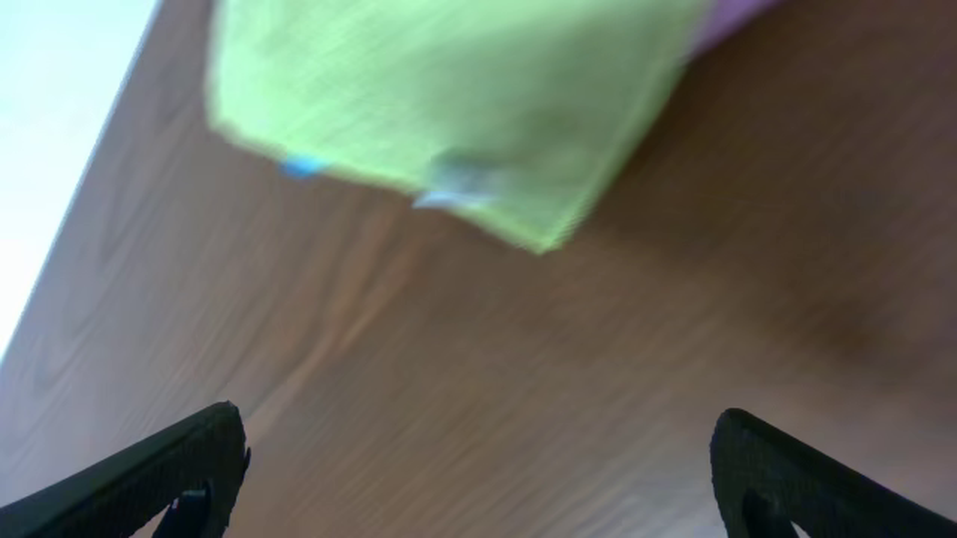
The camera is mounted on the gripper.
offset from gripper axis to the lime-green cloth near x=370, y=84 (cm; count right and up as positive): [-3.5, 5.9]
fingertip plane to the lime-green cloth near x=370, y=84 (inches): 4.0
